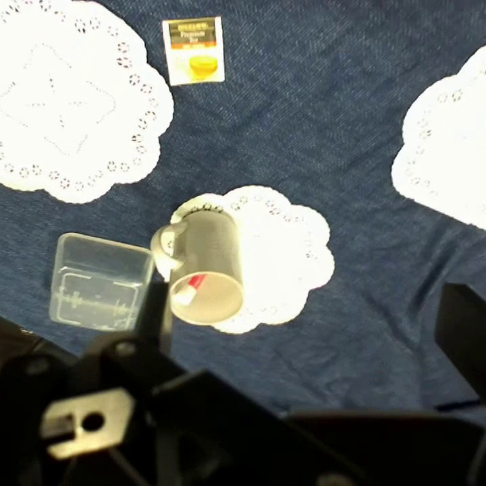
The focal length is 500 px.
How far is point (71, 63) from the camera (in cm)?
50.3
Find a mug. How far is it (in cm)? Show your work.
Position in the image: (195, 244)
Edge pixels: (187, 214), (217, 322)
Size in pixels = sqrt((217 - 187)**2 + (322 - 214)**2) = 112 px
Physical size ~ 13.7 cm
Depth = focal length * physical size / size in pixels = 500 * 13.7 / 112 = 61.2 cm
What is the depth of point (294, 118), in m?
0.546
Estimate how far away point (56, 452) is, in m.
0.105
